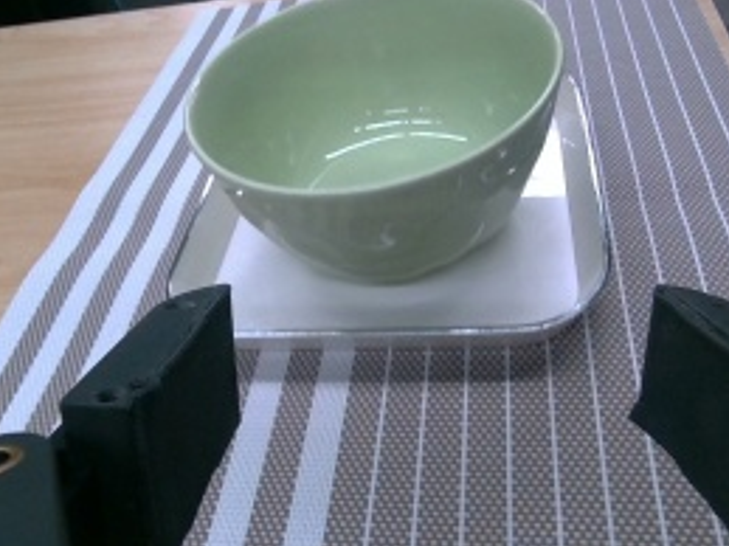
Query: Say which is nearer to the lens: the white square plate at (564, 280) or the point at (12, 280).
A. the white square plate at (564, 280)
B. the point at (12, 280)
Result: A. the white square plate at (564, 280)
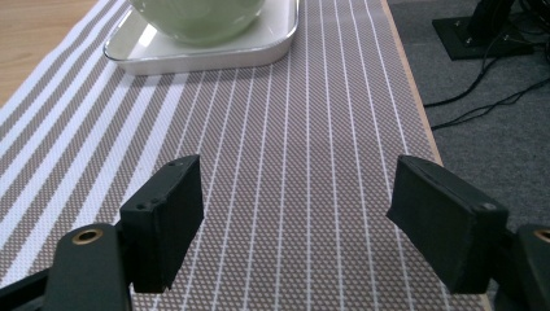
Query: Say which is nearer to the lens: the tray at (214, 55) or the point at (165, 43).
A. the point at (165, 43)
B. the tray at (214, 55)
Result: B. the tray at (214, 55)
